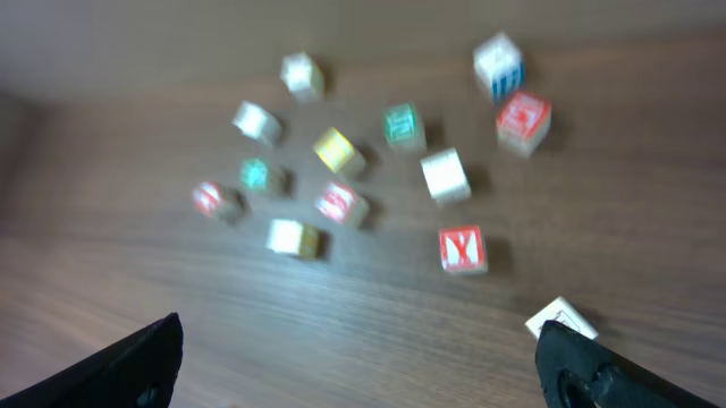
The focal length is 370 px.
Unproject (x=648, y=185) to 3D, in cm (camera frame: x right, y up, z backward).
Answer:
(20.9, 1.3, -26.4)

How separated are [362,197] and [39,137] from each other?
2.305 feet

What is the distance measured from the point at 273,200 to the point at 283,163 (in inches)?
1.69

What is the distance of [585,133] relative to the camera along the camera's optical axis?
29.2 centimetres

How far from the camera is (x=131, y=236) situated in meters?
0.488

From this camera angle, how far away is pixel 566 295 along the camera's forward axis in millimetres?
264

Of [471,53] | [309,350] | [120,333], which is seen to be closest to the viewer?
[309,350]

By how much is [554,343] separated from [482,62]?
282 millimetres

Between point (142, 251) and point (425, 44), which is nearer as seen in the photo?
point (425, 44)

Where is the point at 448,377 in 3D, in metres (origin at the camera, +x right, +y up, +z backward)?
(0.068, -0.134, -0.280)

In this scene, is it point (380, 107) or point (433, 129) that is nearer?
point (433, 129)

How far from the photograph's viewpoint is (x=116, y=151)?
22.27 inches

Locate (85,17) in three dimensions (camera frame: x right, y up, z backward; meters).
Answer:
(-0.327, 0.222, -0.435)

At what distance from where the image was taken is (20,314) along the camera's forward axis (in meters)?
0.540

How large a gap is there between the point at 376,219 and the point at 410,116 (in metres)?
0.099

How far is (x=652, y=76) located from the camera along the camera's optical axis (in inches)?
11.21

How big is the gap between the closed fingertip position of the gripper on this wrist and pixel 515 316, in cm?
21.9

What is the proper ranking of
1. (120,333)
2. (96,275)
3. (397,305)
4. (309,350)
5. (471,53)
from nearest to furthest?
(397,305)
(309,350)
(471,53)
(120,333)
(96,275)

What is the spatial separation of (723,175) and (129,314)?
583 millimetres

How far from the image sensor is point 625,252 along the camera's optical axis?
0.257 meters

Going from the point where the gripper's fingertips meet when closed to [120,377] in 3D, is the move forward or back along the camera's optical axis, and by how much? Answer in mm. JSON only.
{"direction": "back", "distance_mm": 24}

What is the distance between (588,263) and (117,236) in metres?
0.551

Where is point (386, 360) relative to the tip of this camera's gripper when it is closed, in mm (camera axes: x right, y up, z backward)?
(22, -96, -208)

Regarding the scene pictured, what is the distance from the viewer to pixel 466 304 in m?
0.290

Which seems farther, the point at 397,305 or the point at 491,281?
the point at 397,305

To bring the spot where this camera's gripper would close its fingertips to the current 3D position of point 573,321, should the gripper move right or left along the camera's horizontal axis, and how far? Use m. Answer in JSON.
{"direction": "right", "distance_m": 0.137}

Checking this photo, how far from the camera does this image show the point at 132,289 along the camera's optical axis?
45.7 centimetres
